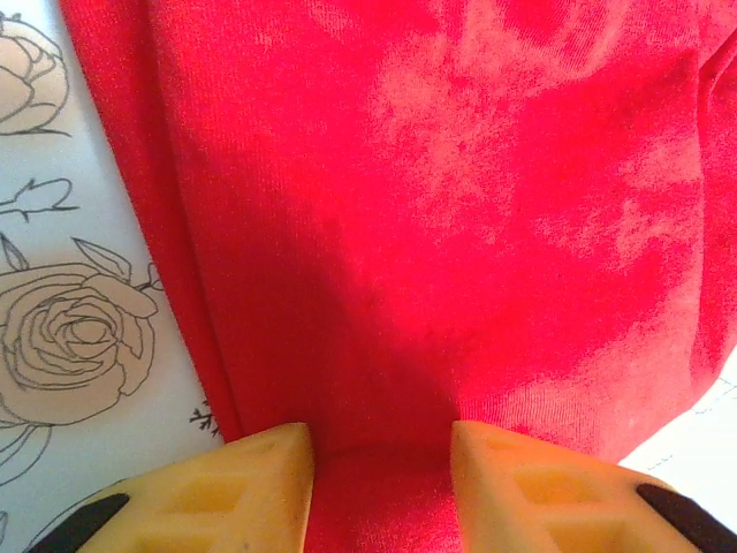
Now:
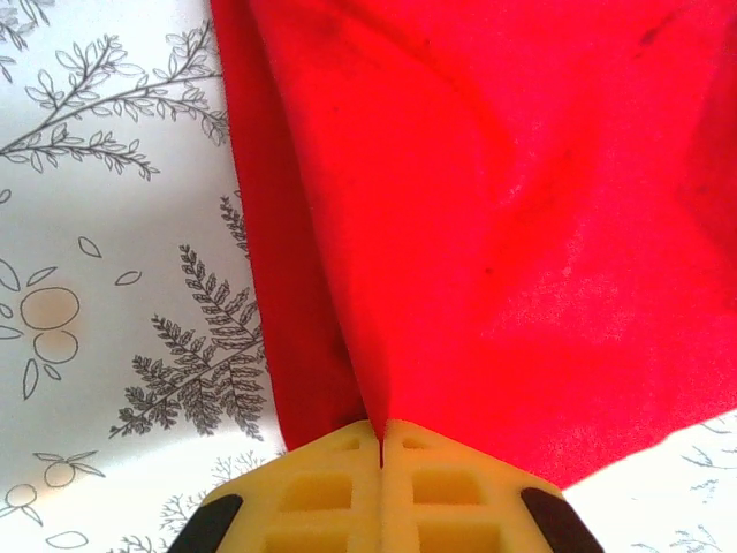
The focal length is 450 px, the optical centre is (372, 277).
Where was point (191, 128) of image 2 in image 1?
out of view
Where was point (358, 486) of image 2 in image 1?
on the gripper
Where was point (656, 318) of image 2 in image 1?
out of view
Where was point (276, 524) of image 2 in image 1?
on the gripper
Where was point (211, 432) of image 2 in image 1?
out of view
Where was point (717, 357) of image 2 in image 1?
out of view
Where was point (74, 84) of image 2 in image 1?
out of view
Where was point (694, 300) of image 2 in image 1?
out of view
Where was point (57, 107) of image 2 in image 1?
out of view
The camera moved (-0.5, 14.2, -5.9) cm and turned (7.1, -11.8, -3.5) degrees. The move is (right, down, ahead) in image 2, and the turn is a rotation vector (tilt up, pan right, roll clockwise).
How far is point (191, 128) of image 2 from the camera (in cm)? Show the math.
In image 1: out of view, so can't triangulate
Depth by eye ≈ 12.7 cm
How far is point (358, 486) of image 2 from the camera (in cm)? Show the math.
In image 1: it moves with the camera, so can't triangulate
Depth by eye ≈ 6.6 cm
